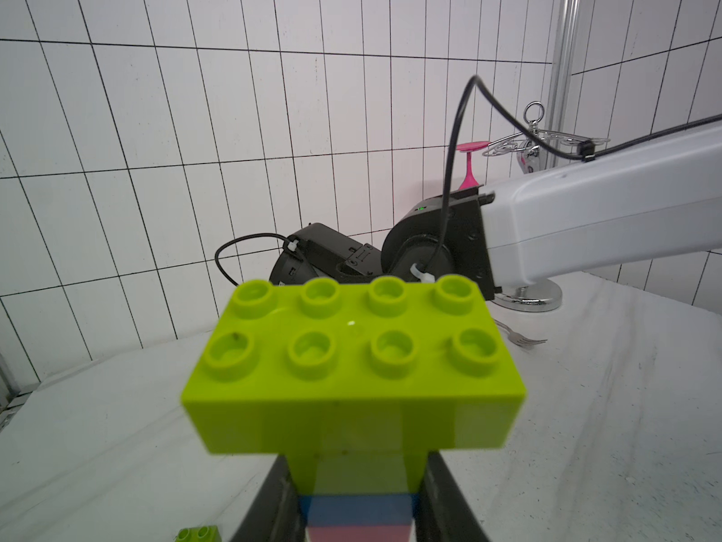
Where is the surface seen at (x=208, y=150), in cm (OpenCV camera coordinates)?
(-25.9, -19.2, 51.4)

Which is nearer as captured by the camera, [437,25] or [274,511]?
[274,511]

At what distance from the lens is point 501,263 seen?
0.176 meters

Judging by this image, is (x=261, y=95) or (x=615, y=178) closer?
(x=615, y=178)

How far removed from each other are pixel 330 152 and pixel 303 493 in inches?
23.28

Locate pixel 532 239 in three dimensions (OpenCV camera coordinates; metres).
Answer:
(0.094, -0.016, 0.169)

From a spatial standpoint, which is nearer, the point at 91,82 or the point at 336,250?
the point at 336,250

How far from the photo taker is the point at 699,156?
0.138 m

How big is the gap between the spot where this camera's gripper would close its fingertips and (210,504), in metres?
0.278

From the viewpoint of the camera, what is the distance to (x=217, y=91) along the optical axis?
49.8 centimetres

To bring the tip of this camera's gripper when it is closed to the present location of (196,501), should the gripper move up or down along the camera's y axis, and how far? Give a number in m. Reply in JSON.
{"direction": "down", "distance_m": 0.152}

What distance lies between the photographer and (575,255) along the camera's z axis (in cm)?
16.5

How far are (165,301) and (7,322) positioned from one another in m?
0.215

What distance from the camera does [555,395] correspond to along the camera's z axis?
0.383m

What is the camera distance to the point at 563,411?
14.18 inches

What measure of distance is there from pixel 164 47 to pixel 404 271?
52.8cm

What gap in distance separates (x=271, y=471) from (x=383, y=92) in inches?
25.76

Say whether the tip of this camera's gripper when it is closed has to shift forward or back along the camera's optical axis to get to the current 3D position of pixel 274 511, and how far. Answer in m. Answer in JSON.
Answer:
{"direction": "back", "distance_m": 0.025}

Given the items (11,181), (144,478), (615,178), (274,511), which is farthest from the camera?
(11,181)

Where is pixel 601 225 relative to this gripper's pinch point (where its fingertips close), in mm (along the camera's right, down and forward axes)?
(124, -73, 63)

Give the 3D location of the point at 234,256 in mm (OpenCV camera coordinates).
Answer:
(-240, -25, 576)

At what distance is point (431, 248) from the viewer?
0.603 feet

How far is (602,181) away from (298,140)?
0.511 meters

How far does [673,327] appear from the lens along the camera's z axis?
1.642 ft

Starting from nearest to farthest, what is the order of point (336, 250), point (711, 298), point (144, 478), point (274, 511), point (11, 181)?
1. point (274, 511)
2. point (336, 250)
3. point (144, 478)
4. point (11, 181)
5. point (711, 298)

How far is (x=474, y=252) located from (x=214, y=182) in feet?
1.624

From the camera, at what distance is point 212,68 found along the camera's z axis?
1.598 feet
